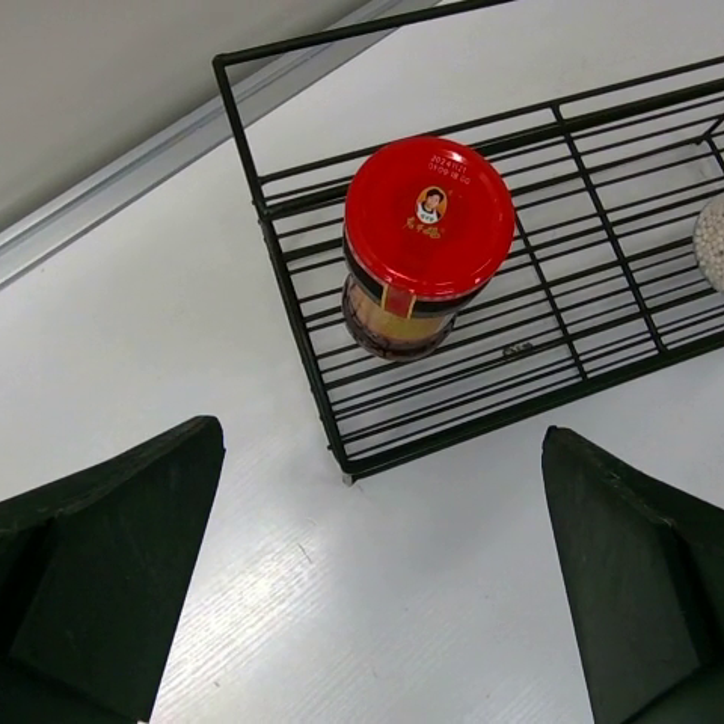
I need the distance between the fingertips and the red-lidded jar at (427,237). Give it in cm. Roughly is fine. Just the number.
10
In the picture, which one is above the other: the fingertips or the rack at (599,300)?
the rack at (599,300)
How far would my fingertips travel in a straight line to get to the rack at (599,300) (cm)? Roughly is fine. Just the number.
42
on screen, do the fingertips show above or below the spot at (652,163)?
below
